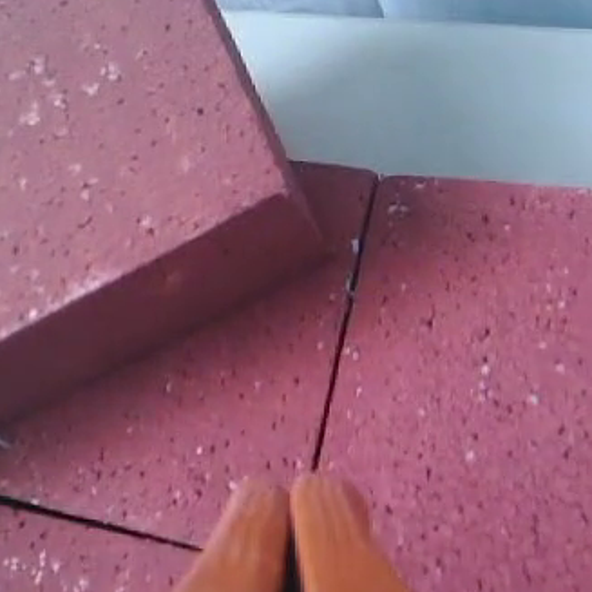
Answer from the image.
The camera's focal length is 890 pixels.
1. Which way to the brick at pixel column 24, row 181 from the tool tip, left or right?
Left.
2. find the forward offset of the brick at pixel column 24, row 181 from the fingertips along the gripper's axis
Approx. 5.5 inches.
3. up or down, tool frame, gripper line to the brick at pixel column 24, row 181, how far
Up 0.8 inches.
